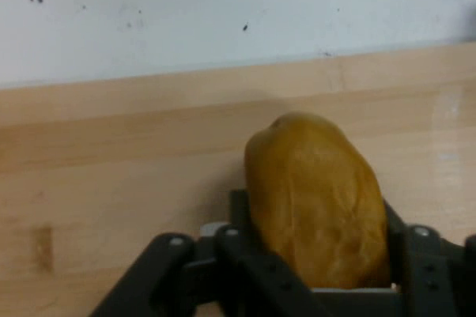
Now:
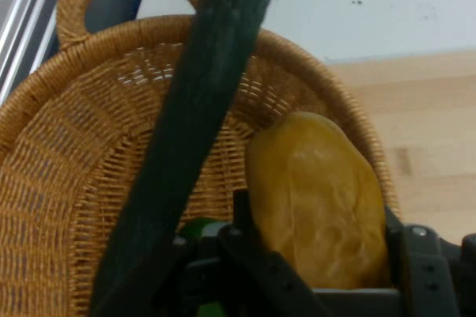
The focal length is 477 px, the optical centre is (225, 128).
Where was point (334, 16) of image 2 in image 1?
out of view
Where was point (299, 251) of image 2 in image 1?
moved
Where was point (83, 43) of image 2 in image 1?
out of view
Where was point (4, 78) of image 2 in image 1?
out of view
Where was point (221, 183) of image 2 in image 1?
out of view
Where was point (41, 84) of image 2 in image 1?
out of view
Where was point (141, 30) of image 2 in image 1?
out of view
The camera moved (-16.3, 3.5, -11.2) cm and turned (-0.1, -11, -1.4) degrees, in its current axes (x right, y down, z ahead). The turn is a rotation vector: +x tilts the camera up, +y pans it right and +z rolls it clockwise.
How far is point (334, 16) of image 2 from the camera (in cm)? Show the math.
Same point in image 1: out of view, so can't triangulate
Depth by eye ≈ 39.2 cm
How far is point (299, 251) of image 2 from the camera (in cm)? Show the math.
Same point in image 1: it moved, so can't triangulate
Depth by eye ≈ 13.0 cm
